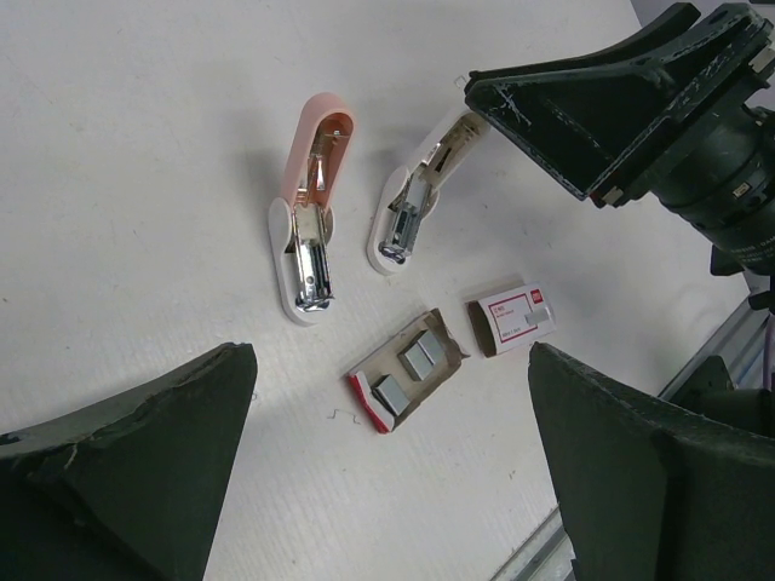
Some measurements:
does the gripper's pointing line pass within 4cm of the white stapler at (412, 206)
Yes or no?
No
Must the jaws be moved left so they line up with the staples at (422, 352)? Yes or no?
No
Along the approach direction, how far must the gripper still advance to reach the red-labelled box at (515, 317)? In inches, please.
About 4.5in along the axis.
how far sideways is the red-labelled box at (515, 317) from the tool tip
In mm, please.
85mm right or so.
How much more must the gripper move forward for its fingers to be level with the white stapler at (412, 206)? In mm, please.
Close to 145mm.
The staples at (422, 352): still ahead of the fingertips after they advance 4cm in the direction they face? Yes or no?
Yes
